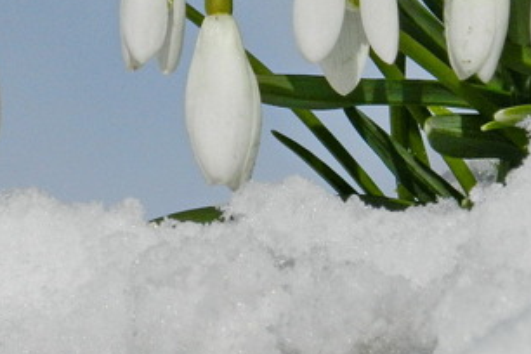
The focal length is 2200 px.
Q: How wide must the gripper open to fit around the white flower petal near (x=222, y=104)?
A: ~0.9 centimeters
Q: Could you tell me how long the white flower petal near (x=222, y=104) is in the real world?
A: ~2.1 centimeters
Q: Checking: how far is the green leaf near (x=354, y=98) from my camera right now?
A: ~30.5 centimeters
